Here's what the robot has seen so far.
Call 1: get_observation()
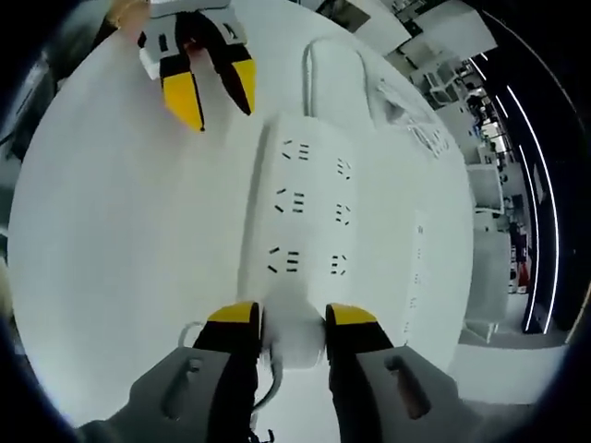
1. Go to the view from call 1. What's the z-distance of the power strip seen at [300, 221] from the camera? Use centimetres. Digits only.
15.5
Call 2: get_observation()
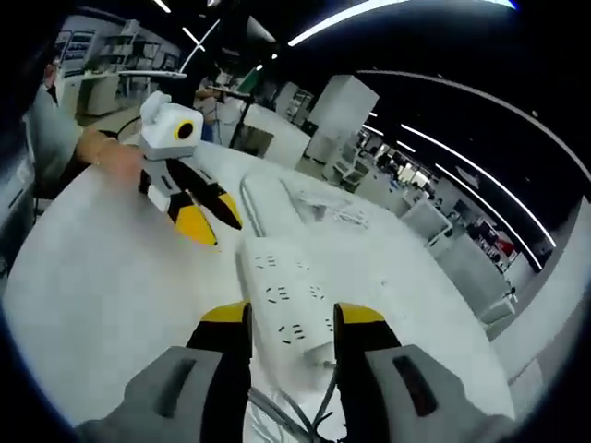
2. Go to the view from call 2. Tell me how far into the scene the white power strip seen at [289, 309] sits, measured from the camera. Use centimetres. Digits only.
18.2
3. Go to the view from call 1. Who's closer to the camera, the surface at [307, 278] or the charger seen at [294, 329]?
charger seen at [294, 329]
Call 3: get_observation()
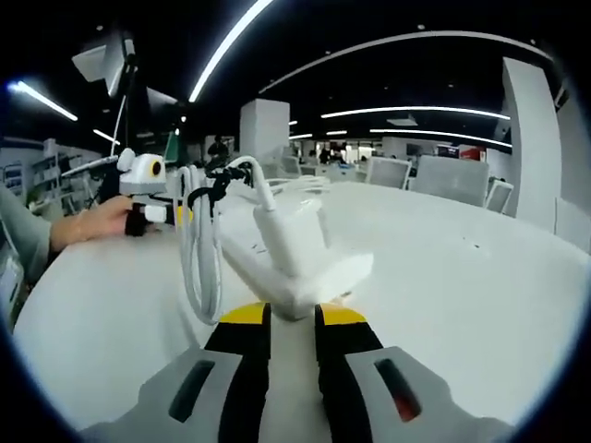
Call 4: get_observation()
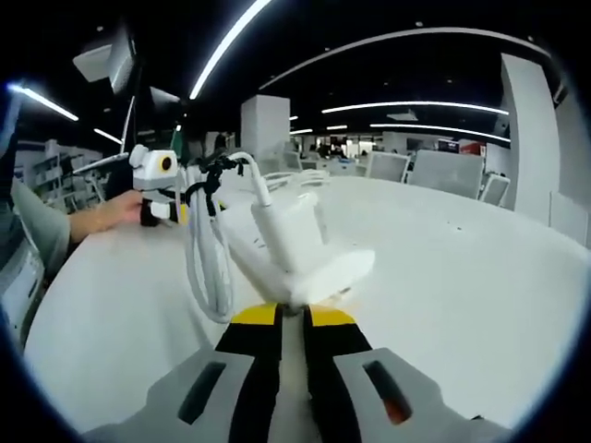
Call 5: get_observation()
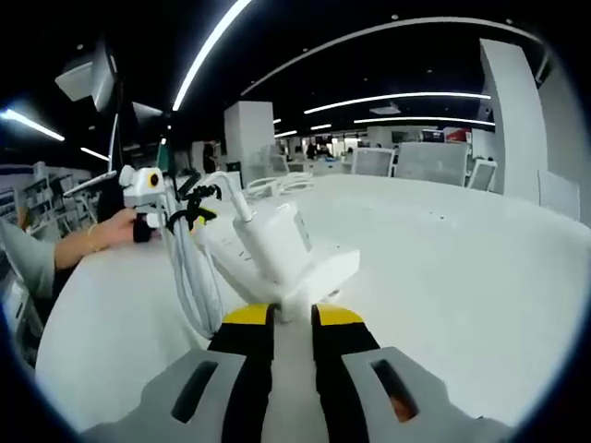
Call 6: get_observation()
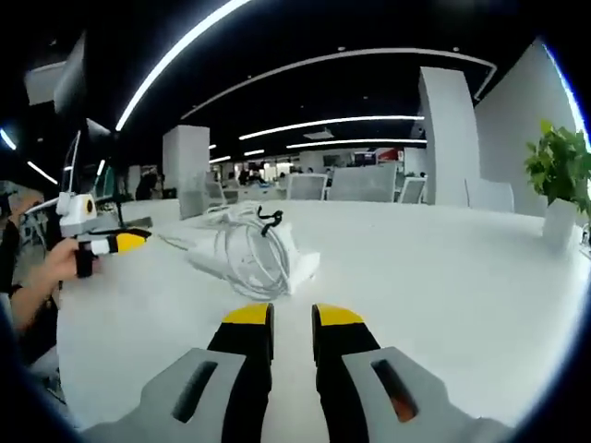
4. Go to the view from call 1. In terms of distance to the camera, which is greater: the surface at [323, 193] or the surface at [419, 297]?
surface at [419, 297]
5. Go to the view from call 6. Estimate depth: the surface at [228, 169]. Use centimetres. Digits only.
512.8
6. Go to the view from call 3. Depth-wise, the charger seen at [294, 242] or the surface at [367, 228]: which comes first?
charger seen at [294, 242]
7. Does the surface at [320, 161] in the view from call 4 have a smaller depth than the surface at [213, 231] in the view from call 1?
no
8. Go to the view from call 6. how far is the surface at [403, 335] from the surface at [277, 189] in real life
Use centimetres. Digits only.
270.1
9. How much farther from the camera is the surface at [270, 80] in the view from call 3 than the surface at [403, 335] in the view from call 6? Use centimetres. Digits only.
322.6
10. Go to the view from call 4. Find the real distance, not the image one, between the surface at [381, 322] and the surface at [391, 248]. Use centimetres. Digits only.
12.5
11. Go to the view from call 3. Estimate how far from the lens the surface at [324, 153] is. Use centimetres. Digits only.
479.6
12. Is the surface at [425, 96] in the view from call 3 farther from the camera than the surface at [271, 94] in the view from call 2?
no
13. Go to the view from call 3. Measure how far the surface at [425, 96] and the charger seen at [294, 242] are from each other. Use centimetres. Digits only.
453.2
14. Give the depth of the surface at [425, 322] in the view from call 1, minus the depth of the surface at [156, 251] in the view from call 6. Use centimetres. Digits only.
-4.8
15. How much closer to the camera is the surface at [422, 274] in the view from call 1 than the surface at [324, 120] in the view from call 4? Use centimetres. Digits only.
449.9
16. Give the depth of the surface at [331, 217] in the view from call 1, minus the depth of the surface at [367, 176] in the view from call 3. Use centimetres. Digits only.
-144.1
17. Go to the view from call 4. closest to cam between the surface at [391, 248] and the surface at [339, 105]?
surface at [391, 248]
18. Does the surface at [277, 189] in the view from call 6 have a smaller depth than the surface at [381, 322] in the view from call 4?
no
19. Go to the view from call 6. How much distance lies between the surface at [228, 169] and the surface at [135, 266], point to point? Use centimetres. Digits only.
532.6
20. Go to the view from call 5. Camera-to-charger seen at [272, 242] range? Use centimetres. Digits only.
11.8
